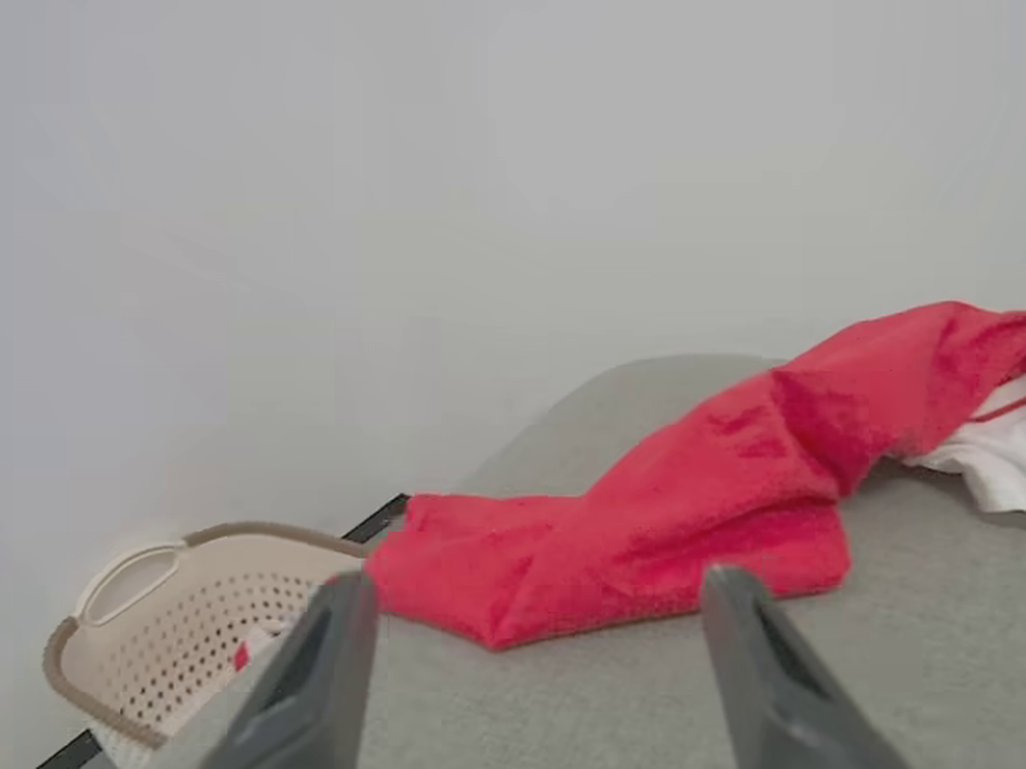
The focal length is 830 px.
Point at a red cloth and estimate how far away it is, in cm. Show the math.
Position in the image: (522, 569)
Endpoints: (742, 381), (824, 589)
Size in the image = √((824 - 742)² + (589 - 381)²) = 224 px
Physical size ≈ 9.1 cm
Depth = focal length × physical size / size in the image = 830 × 9.1 / 224 = 33.7 cm
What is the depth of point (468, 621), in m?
0.332
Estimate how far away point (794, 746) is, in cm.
7.8
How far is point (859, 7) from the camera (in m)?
0.531
